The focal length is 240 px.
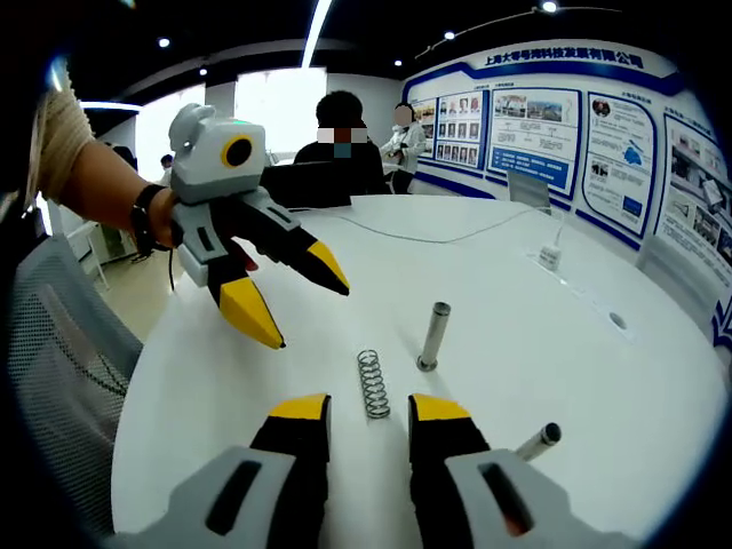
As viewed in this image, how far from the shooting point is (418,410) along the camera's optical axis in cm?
9.3

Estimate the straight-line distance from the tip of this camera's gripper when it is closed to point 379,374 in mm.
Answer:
43

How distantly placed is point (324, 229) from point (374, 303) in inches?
9.50

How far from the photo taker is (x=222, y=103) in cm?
280.6

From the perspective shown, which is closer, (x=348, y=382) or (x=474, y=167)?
(x=348, y=382)

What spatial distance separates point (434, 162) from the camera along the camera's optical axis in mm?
3308

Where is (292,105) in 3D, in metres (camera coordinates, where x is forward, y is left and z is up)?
(3.219, 1.359, 3.094)

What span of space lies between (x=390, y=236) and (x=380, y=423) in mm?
329

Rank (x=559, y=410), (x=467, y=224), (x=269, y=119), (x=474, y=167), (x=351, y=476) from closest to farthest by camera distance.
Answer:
(x=351, y=476), (x=559, y=410), (x=467, y=224), (x=474, y=167), (x=269, y=119)

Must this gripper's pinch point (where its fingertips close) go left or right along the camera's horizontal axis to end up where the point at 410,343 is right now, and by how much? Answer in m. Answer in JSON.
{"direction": "right", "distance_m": 0.030}

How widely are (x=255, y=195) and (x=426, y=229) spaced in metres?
0.343

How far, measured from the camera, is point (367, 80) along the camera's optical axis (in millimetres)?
3341

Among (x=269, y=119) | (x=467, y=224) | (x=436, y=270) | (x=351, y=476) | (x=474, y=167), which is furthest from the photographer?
(x=269, y=119)

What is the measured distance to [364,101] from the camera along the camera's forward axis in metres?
3.536

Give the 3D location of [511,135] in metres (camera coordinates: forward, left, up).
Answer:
(1.847, -1.477, 1.538)

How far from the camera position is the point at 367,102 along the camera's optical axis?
356.6cm

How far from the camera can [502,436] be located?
0.119 m

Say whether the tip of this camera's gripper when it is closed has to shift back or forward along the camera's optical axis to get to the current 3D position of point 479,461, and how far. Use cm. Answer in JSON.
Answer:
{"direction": "back", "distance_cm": 7.2}

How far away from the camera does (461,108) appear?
2.401 metres

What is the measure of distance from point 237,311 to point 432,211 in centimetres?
55.6

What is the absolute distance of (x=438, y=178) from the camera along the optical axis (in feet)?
10.862

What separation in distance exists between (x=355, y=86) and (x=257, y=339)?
16.032ft

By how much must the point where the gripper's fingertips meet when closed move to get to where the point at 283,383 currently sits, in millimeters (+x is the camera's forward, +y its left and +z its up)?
(31, 67, -11)

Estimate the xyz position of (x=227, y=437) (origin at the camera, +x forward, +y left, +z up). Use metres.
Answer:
(0.111, 0.092, -0.099)

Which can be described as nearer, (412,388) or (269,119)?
(412,388)

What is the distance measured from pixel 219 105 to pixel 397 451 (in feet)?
16.594

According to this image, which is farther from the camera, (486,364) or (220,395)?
(486,364)
